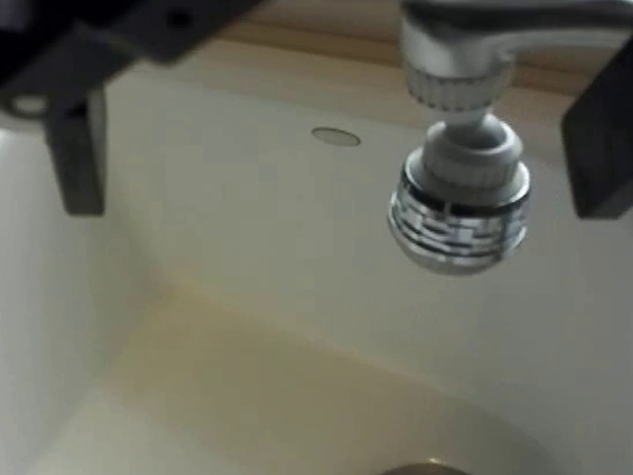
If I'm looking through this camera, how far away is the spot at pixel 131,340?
Roughly 38.0 cm
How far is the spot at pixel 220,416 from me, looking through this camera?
Roughly 35.3 cm
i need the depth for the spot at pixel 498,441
Roughly 34.1 cm
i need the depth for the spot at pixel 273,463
Roughly 33.9 cm
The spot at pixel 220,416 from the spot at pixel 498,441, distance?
Roughly 11.0 cm
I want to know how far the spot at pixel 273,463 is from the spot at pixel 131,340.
Roughly 9.0 cm
